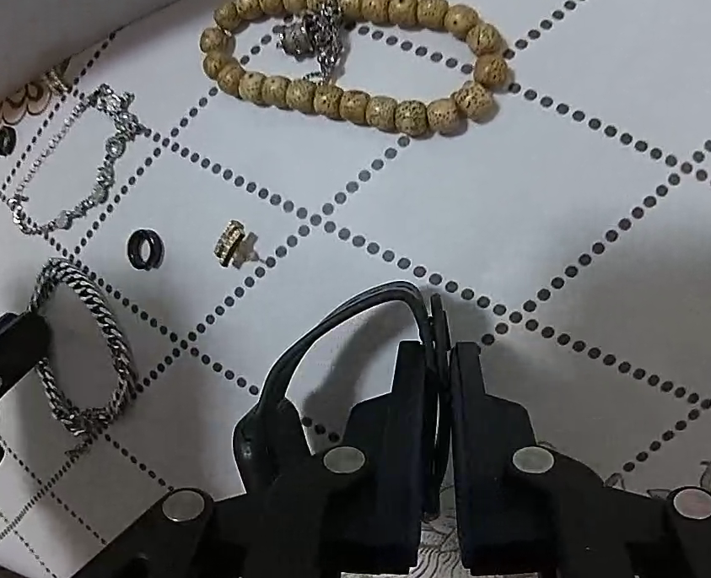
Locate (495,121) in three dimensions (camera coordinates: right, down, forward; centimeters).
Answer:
(3.8, -4.5, 13.2)

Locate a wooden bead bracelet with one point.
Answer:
(355, 56)

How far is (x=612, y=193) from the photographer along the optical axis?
12.4cm

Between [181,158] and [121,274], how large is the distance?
4.8cm

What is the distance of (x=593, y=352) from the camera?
13.0 cm

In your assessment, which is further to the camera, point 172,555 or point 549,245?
point 549,245

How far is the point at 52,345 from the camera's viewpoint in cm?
19.1

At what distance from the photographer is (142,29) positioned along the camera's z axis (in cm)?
16.7

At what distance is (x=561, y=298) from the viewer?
131mm

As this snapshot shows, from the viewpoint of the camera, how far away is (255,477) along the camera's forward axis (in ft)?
0.38

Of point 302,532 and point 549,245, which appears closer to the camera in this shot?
point 302,532

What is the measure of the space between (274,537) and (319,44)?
0.430 feet

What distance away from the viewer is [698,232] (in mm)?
117

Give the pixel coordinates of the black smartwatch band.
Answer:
(276,375)

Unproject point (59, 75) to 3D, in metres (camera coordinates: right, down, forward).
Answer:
(-0.130, -0.084, 0.182)

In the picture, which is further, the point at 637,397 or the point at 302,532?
the point at 637,397

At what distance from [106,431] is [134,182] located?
9.6 centimetres

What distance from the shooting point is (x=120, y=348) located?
0.18m

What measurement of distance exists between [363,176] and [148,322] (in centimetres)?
9.2
